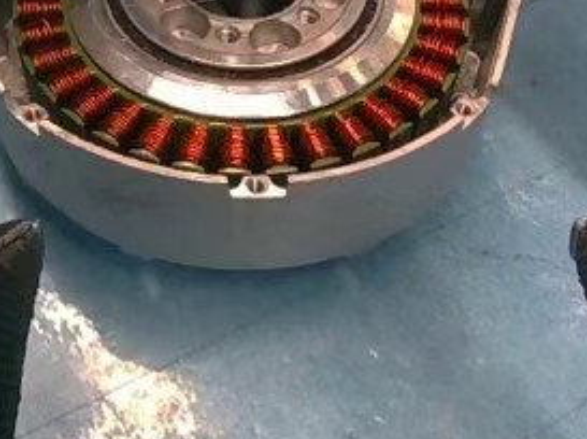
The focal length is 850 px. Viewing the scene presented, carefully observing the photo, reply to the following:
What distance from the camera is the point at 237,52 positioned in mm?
139

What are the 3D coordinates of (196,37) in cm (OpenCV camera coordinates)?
(-1.6, -3.1, 14.1)

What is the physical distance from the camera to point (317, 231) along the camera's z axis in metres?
0.136

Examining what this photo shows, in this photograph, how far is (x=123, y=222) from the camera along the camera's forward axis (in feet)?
0.447

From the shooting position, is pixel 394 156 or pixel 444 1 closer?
pixel 394 156

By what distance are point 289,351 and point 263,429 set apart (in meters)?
0.014

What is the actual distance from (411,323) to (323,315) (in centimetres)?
1.5

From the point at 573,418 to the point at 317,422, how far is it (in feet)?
0.134

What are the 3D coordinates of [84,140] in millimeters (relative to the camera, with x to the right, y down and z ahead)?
(-33, -12, 131)

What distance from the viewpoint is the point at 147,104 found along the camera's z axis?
13.5 cm

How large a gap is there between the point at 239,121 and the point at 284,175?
12mm

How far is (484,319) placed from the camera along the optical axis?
0.489ft

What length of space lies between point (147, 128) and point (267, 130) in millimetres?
19

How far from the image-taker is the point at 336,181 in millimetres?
129

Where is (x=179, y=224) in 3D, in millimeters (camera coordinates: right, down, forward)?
(-18, 1, 133)

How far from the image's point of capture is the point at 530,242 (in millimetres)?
158

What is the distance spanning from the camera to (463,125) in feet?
0.439

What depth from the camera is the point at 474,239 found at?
0.516 feet

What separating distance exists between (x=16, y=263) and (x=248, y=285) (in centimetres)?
6.3
